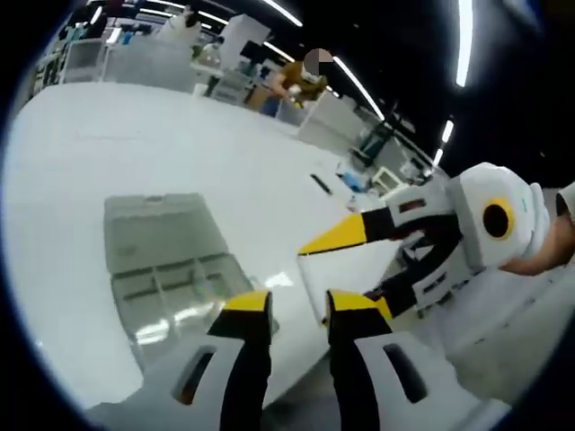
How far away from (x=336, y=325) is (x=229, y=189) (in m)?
0.377

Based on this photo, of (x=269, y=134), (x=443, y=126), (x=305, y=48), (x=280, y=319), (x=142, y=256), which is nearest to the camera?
(x=142, y=256)

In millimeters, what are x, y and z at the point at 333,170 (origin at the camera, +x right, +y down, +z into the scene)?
(215, -227, 1058)

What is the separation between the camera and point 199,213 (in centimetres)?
26.3

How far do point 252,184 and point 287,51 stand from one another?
4.855 meters

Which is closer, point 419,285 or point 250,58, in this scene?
point 419,285

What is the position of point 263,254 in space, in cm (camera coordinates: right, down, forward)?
(-5.6, 7.7, 32.4)

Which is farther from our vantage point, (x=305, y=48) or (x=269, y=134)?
(x=305, y=48)

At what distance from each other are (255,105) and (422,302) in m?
4.398

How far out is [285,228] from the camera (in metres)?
0.413

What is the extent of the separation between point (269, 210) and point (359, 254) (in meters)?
0.289

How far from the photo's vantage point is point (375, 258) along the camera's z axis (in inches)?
21.97

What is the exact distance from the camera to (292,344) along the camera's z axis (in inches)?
8.68

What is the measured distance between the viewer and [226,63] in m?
2.578

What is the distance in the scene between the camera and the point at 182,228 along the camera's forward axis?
0.759 ft

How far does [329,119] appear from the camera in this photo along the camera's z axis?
1.163m

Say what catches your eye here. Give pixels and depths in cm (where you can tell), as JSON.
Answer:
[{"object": "divider", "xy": [346, 275], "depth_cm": 41.0}, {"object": "clear fixture", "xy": [166, 259]}, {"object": "bench", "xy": [135, 144]}]

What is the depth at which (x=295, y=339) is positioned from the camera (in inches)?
9.00
